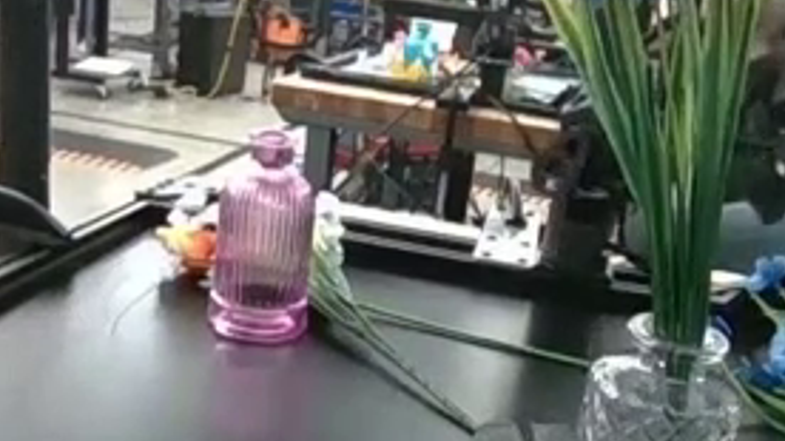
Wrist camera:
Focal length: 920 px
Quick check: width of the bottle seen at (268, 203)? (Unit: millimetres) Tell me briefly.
From the image, the width of the bottle seen at (268, 203) is estimated at 60 millimetres.
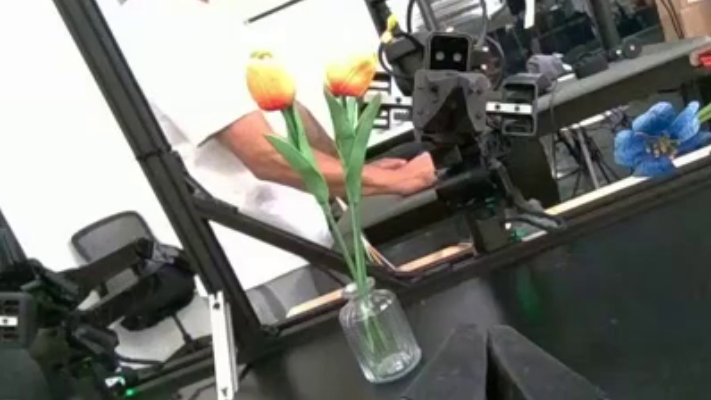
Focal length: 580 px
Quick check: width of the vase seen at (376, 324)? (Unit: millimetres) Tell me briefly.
From the image, the width of the vase seen at (376, 324) is estimated at 61 millimetres.
